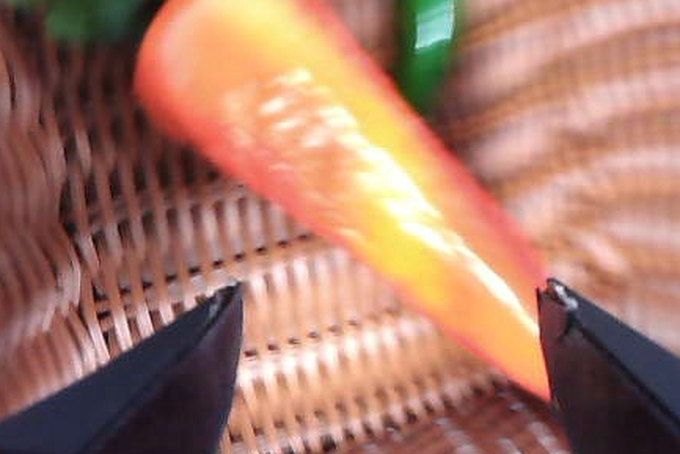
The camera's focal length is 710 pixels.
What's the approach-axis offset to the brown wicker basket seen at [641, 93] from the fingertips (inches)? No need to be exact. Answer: I'd say 3 in.
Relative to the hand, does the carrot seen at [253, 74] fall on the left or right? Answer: I'm going with left.
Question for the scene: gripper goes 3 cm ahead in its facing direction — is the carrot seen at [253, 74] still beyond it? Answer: No
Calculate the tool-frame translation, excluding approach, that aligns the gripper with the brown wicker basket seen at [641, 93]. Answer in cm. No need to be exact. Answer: Move 7 cm right and 2 cm up.
